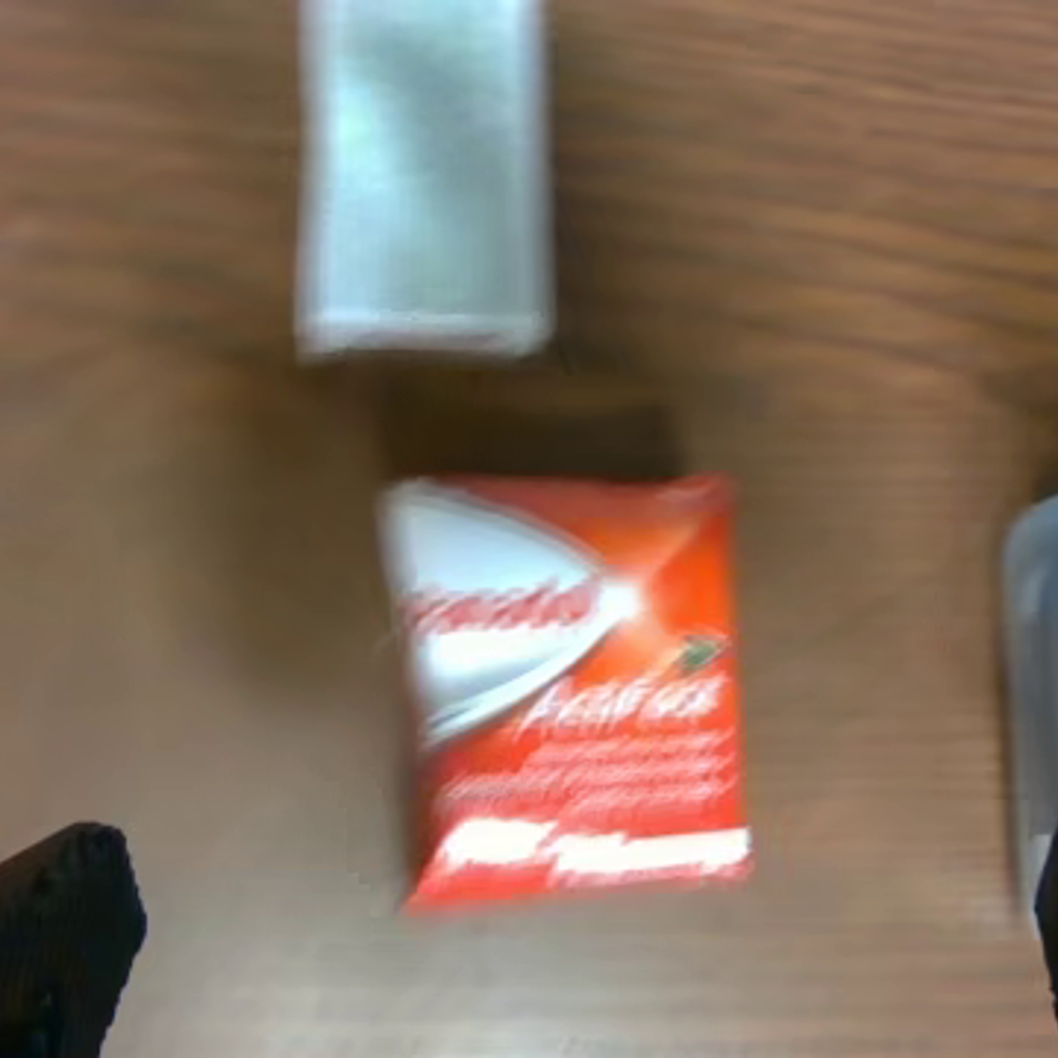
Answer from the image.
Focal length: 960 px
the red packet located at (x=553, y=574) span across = 6.4 cm.
